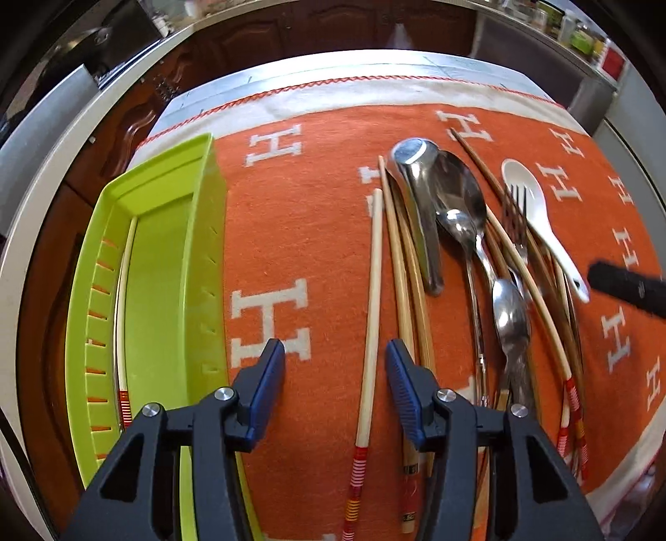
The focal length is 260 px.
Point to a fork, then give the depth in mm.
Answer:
(516, 217), 134 mm

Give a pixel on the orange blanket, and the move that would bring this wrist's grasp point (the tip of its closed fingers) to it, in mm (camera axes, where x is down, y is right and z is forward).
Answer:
(300, 233), offset (-65, -19, 24)

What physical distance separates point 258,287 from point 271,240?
0.03 metres

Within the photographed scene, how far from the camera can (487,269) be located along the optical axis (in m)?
0.13

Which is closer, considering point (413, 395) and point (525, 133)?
point (413, 395)

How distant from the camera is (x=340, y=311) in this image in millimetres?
135

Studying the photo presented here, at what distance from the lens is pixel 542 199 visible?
0.14 m

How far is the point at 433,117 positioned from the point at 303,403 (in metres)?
0.25

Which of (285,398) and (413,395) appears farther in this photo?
(285,398)

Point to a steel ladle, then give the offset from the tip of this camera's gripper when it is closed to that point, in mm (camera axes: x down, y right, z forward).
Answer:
[421,196], offset (-85, 52, 5)

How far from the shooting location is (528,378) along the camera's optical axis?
0.10m

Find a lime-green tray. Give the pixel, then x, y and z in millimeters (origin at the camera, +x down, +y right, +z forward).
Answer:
[167,266], at (-11, -118, 156)

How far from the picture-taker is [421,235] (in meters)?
0.13

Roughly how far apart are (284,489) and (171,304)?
0.13 metres

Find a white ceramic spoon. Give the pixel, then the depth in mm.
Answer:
(537, 217), 134 mm

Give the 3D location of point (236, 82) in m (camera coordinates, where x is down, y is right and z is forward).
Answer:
(-0.291, -0.139, 0.268)

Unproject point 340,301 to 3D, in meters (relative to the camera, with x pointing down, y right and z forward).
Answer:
(0.010, 0.005, 0.138)

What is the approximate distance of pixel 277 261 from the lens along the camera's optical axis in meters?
0.15

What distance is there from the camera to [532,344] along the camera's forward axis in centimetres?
11.5

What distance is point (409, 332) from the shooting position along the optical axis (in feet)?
0.41

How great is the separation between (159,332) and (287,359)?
92mm

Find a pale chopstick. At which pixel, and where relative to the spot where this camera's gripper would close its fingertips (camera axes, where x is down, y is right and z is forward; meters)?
(371,316), offset (-0.017, 0.021, 0.001)

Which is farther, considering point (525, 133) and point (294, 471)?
point (525, 133)
